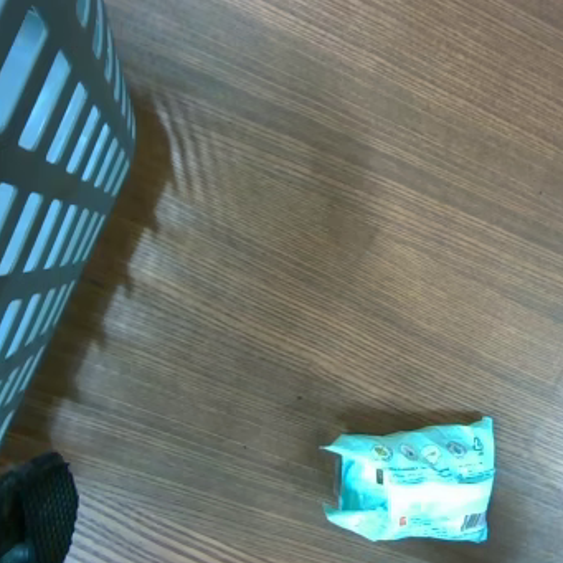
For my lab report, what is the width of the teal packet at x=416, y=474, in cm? Roughly 6.2 centimeters
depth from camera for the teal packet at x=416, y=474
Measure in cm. Roughly 31.8 centimeters
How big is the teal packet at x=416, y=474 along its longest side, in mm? Roughly 97 millimeters
